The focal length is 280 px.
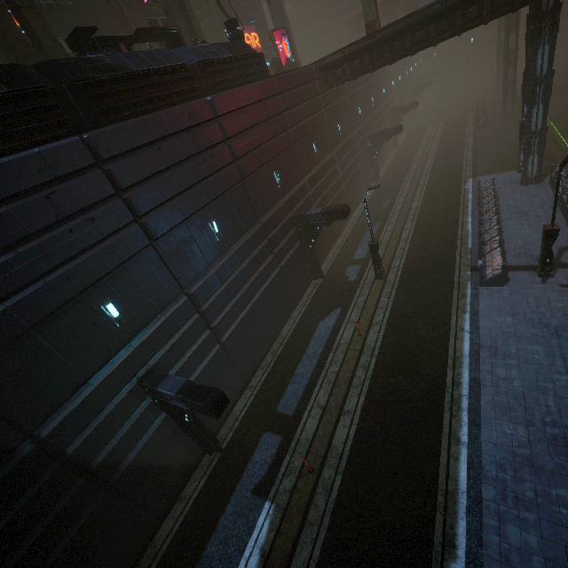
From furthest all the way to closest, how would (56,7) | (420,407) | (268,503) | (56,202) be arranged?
(56,7) > (420,407) > (268,503) > (56,202)

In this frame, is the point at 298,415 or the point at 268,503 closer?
the point at 268,503

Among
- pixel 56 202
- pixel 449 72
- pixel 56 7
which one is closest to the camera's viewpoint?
pixel 56 202

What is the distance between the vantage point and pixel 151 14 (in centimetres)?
2028

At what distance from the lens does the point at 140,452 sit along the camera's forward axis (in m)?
9.66

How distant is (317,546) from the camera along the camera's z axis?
8.34 meters

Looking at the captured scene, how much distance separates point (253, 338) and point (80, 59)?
41.6 feet

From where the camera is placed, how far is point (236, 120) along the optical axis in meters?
13.6

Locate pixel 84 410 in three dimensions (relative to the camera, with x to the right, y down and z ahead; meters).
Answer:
(-5.82, 3.69, 8.29)

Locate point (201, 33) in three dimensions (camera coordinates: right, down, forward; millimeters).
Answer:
(-5036, -15380, 17422)

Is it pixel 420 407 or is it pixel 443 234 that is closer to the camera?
pixel 420 407

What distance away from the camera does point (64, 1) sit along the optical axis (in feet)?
58.6

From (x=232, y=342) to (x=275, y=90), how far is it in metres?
14.2

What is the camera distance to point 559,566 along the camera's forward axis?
653cm

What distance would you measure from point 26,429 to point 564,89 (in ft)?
188

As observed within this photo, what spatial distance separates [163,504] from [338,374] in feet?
27.6

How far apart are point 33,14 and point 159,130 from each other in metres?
6.88

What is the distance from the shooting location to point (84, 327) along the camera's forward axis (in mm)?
8484

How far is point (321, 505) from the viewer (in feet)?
29.9

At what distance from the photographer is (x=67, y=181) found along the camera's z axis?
26.4ft

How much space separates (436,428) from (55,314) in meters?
12.4

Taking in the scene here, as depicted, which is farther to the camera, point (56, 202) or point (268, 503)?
point (268, 503)

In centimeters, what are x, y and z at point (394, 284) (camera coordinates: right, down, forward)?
(643, 3, 1653)
